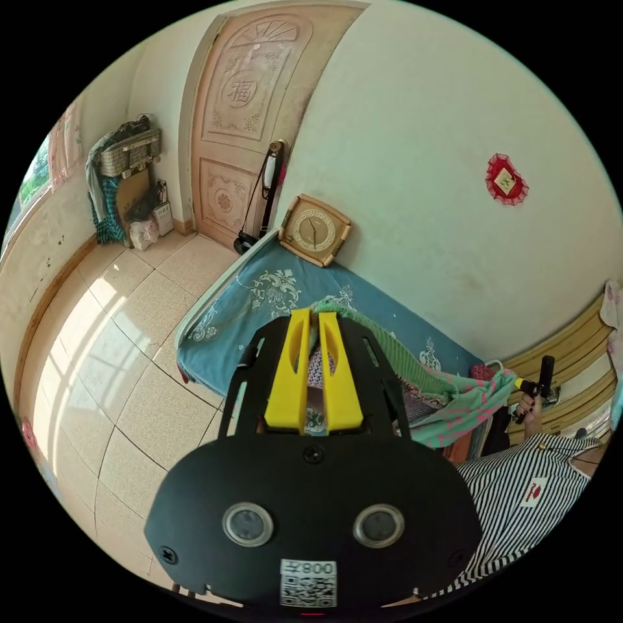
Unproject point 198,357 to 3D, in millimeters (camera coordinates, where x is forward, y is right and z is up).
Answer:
(640, -460, -158)

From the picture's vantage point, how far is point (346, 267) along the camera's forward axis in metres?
1.169

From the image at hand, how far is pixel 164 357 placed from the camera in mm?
1001

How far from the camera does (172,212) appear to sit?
1.343m

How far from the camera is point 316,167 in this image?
754 millimetres

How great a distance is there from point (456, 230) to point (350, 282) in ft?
2.258

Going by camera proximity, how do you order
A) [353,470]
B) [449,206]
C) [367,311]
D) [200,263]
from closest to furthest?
1. [353,470]
2. [449,206]
3. [367,311]
4. [200,263]

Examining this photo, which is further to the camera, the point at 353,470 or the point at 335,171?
the point at 335,171

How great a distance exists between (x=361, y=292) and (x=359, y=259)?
0.207m

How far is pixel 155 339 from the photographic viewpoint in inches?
40.36

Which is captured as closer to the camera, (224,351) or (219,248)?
(224,351)

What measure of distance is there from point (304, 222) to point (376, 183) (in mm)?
445

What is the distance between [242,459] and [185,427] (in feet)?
4.288

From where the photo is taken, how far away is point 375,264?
3.505 ft

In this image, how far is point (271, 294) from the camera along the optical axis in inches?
34.70

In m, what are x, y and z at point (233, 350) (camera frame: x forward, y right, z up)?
(0.701, -0.329, -0.135)

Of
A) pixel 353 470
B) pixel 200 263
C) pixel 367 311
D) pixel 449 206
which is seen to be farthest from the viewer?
pixel 200 263

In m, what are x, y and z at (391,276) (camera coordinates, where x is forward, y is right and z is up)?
(1.080, 0.491, 0.262)

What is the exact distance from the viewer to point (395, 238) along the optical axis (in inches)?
35.18

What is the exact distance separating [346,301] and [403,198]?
62.0 centimetres

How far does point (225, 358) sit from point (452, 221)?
48.45 inches

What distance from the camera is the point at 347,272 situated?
1153 mm

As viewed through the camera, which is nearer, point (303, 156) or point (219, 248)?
point (303, 156)
